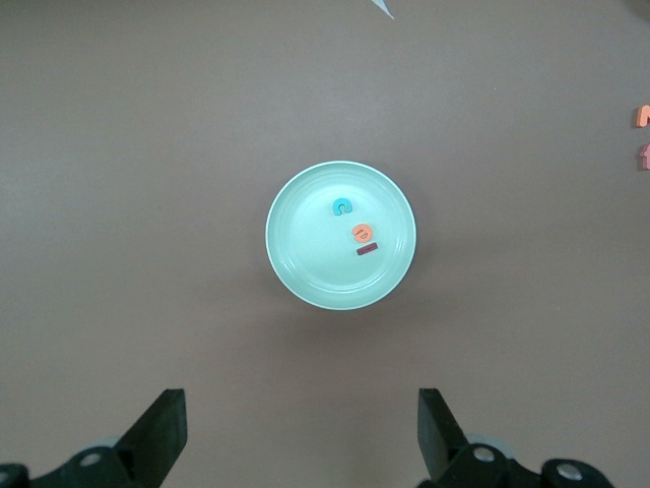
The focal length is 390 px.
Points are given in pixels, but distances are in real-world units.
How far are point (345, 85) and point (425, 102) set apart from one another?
0.343ft

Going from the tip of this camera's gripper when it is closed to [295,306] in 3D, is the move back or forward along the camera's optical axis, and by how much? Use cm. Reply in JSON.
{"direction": "forward", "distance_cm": 39.9}

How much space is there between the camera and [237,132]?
52.5 cm

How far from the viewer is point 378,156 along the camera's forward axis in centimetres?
52.1

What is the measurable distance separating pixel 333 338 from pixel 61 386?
16.94 inches

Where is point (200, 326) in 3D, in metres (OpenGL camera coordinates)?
(-0.187, -0.115, -0.575)

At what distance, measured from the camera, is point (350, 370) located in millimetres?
576

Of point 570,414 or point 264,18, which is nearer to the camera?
point 264,18

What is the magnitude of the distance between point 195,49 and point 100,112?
0.16 meters

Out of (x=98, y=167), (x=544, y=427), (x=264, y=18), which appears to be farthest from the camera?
(x=544, y=427)

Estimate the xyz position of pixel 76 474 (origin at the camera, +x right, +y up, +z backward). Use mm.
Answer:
(-63, -56, -98)

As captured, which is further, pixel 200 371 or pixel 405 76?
pixel 200 371

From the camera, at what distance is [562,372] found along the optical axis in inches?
22.10

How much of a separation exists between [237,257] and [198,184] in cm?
11.3

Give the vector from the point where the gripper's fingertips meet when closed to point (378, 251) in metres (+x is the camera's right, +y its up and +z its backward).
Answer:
(0.078, 0.058, -0.371)

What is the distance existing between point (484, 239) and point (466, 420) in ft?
0.89

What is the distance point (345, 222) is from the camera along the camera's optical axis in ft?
1.75

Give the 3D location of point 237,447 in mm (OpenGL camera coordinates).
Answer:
(-141, -309, -607)

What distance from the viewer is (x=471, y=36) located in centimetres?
49.0

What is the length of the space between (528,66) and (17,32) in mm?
664

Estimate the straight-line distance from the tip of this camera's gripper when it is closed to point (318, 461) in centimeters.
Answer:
51.4

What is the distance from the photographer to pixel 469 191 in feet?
1.72

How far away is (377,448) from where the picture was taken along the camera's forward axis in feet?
1.95

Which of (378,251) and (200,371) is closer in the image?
(378,251)

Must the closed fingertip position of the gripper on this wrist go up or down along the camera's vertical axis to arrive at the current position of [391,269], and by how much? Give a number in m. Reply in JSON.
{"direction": "up", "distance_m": 0.033}

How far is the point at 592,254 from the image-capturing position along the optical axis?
530 millimetres

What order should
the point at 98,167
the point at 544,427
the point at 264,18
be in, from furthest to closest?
1. the point at 544,427
2. the point at 98,167
3. the point at 264,18
